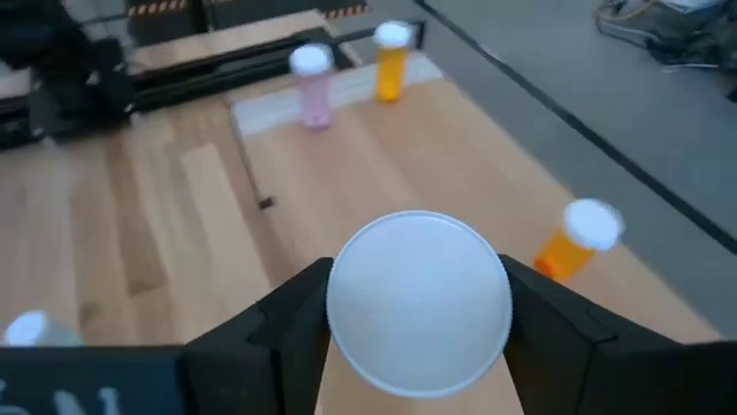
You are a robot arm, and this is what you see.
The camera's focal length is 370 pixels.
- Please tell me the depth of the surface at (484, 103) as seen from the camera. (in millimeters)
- 1954mm
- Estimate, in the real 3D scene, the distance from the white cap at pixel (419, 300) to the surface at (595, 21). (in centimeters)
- 316.1cm
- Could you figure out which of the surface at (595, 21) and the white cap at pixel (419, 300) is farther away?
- the surface at (595, 21)
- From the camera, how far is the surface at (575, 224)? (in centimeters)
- 18.5cm
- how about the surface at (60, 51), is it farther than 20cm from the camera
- yep
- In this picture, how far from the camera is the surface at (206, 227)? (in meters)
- 0.422m
